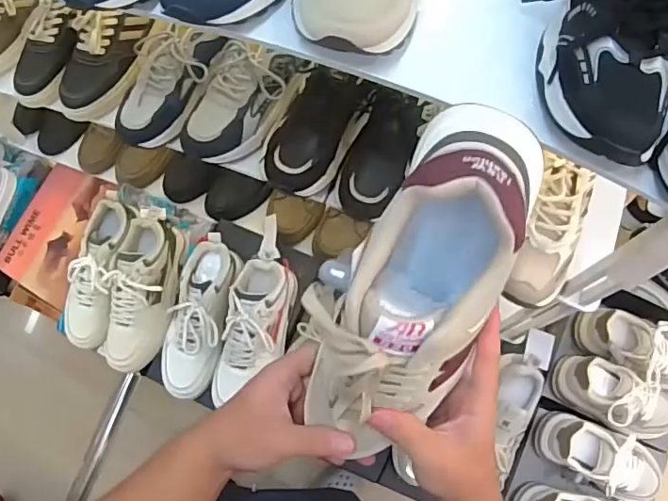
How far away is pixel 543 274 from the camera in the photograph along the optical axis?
2.240 feet

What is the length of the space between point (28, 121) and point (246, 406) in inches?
40.05

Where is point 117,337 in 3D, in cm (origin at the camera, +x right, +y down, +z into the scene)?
(-37.5, 14.8, 95.3)

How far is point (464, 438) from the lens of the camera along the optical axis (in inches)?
15.77

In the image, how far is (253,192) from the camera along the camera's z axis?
3.581 ft

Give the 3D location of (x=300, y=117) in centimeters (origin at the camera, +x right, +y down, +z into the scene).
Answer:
(-4.0, -16.8, 71.9)

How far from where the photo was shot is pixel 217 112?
0.736 m

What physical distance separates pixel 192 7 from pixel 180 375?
0.681m

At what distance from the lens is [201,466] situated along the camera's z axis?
0.422 metres

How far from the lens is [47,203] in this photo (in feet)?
3.948

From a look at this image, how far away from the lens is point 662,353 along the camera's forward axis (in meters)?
0.928

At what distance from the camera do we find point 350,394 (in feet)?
1.226

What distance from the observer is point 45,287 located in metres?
1.115

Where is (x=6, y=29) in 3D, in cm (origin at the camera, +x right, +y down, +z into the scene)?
(-52.9, -38.2, 80.1)
